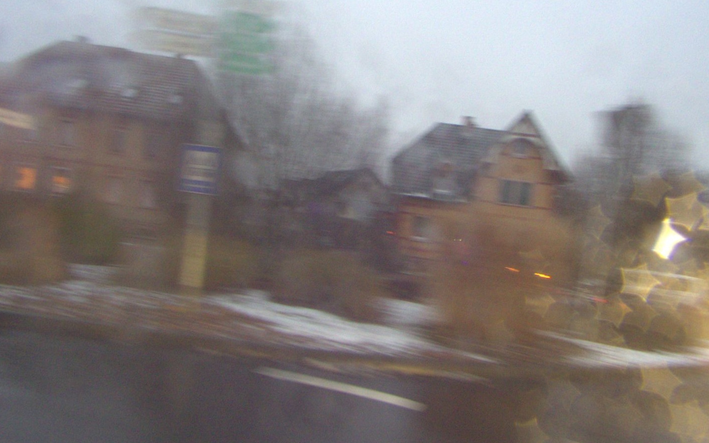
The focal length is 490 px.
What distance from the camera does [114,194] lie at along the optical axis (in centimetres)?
3172

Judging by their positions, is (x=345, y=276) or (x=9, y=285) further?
(x=345, y=276)

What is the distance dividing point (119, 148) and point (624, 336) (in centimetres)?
3086

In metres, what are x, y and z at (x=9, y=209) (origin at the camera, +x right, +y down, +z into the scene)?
(-7.41, -0.25, 10.87)

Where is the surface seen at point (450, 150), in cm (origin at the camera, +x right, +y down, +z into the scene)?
(652, -464, 3333)

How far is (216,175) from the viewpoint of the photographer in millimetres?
6667

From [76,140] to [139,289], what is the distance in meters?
27.9

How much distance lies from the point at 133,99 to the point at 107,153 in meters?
3.71

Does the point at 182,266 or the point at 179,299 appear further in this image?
the point at 182,266

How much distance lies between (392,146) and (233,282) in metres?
6.95

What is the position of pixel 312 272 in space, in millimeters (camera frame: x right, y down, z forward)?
(-772, 919, 9156)

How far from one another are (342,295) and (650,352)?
17.8 feet

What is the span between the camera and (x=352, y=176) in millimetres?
13537

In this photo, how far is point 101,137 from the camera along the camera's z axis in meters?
31.6

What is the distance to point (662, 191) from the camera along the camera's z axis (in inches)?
548

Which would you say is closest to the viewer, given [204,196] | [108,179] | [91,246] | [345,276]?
[204,196]

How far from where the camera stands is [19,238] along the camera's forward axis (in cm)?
1076

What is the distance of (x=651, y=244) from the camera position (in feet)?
48.7

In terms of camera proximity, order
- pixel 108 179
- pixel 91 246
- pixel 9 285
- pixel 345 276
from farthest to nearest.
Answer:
pixel 108 179 → pixel 91 246 → pixel 345 276 → pixel 9 285

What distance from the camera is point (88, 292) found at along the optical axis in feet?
23.8

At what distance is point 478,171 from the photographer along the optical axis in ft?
99.3

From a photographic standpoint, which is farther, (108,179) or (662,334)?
(108,179)

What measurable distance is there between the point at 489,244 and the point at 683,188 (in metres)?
10.1
